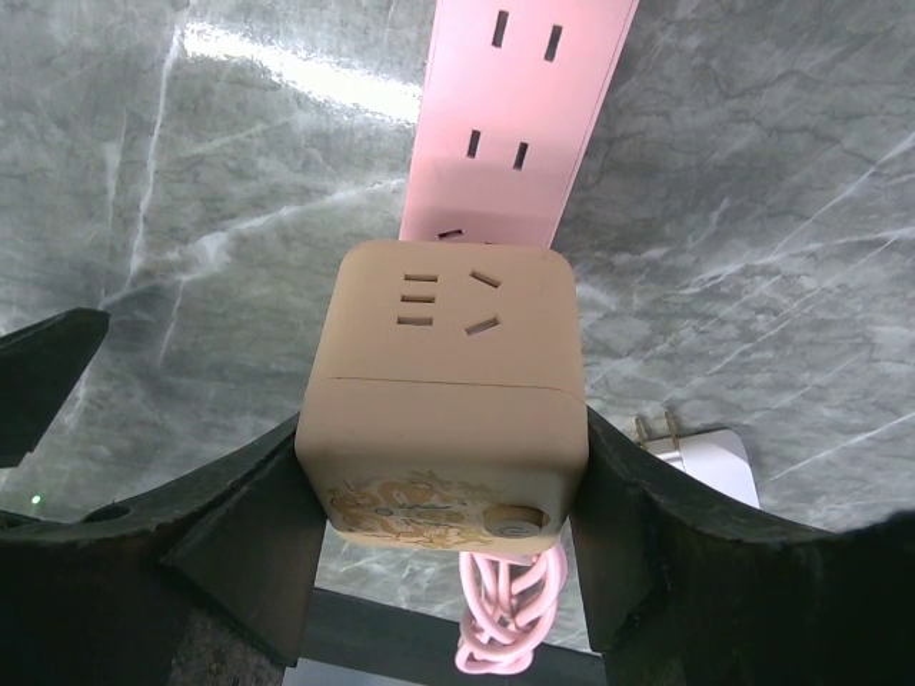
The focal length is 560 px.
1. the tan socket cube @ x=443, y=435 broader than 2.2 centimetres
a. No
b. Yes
b. Yes
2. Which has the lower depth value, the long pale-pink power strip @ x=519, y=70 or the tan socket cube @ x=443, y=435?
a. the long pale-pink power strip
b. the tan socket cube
b. the tan socket cube
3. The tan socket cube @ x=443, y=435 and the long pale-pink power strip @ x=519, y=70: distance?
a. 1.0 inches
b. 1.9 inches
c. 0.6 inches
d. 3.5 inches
d. 3.5 inches
